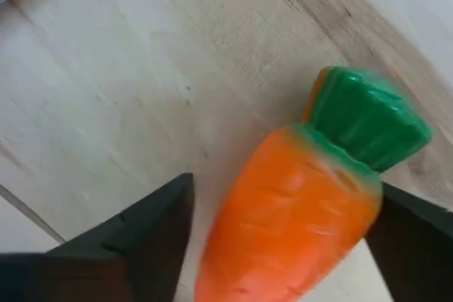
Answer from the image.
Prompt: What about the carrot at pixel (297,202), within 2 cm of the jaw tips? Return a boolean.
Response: False

